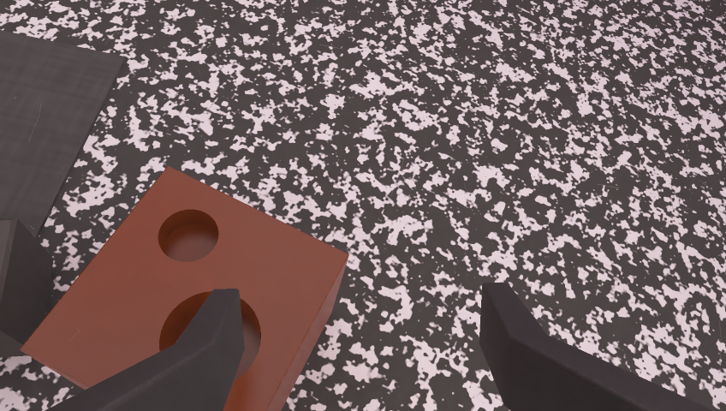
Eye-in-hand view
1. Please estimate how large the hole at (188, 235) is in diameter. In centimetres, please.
1.9
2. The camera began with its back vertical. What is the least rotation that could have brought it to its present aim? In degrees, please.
60
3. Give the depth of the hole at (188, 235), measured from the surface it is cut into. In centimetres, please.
1.0
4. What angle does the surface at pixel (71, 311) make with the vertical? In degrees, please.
90
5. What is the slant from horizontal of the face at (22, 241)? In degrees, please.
90
